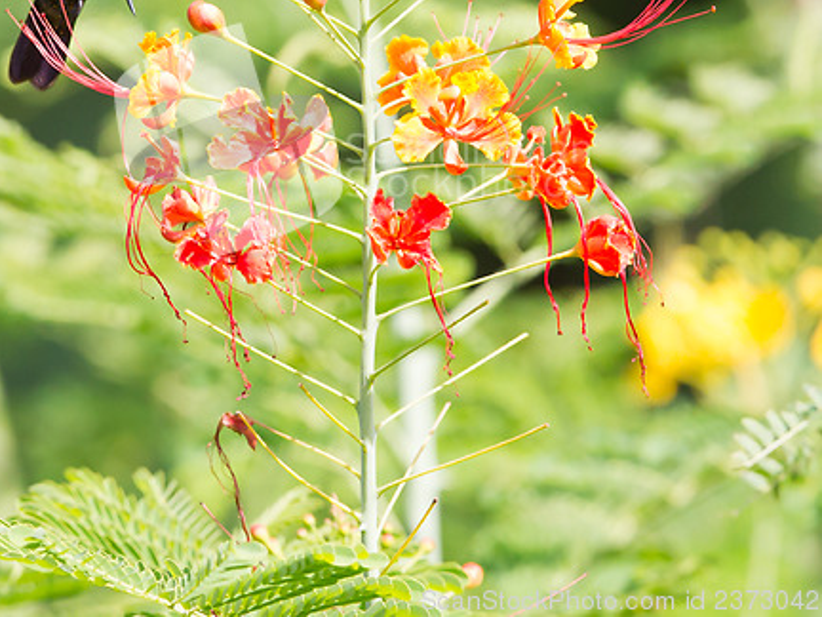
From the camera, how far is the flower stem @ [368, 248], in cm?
I'd say 50 cm.
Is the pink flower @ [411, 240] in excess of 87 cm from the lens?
no
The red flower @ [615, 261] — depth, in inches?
20 in, roughly.
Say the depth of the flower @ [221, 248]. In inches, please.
Looks like 19 in.
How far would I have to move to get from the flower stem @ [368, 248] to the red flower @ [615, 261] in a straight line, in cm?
It comes to 7 cm.
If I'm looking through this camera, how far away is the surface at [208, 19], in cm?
50 cm.
